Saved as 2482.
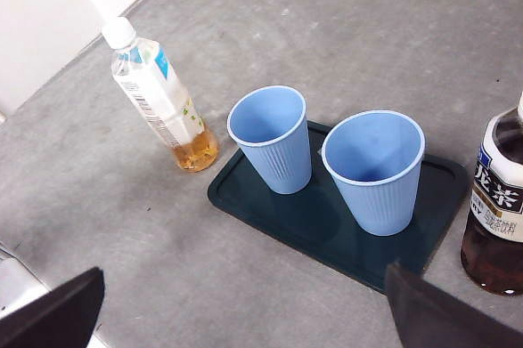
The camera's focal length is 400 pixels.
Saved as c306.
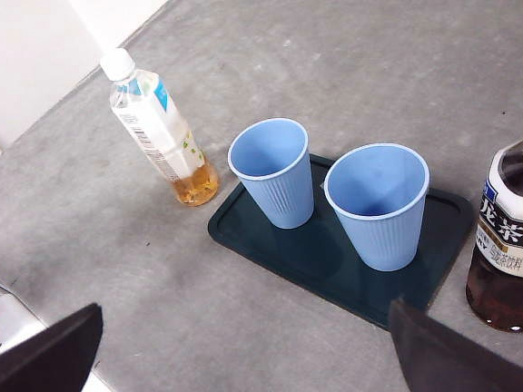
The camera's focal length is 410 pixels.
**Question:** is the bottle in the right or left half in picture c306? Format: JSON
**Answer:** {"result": "left"}

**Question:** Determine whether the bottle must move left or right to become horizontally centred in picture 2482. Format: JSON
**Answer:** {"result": "right"}

